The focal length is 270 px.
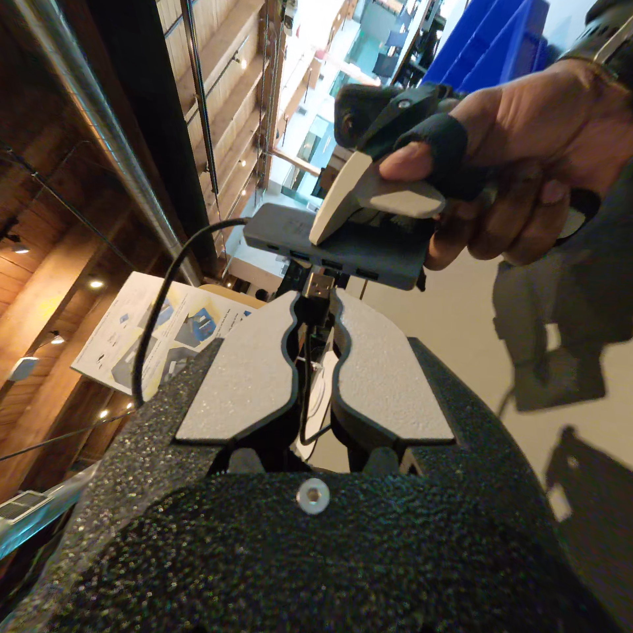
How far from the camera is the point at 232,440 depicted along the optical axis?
6.3 centimetres

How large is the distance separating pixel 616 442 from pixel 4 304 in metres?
4.22

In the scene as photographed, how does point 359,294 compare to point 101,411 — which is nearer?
point 359,294

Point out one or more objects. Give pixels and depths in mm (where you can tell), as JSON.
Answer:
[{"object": "grey hub", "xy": [342, 246], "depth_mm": 150}, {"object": "usb cable", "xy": [318, 291]}]

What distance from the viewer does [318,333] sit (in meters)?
2.17

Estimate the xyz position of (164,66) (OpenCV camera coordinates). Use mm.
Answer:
(-1123, -1842, 1956)

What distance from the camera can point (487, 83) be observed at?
361 millimetres

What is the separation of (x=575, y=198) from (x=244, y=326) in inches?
7.55

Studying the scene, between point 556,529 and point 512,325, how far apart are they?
12.7 cm

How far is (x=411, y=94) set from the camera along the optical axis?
6.07 inches

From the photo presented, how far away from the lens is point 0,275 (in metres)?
2.56

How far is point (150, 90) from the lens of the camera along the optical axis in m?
2.19

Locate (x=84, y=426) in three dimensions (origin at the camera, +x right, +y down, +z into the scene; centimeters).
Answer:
(-409.3, 193.4, 468.6)

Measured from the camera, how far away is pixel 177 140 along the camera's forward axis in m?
2.63

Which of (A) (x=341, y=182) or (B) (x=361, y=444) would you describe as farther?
(A) (x=341, y=182)

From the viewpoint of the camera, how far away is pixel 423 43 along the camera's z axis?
132.71 inches

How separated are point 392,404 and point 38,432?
535.0cm

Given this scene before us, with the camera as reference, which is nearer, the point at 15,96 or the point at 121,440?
the point at 121,440
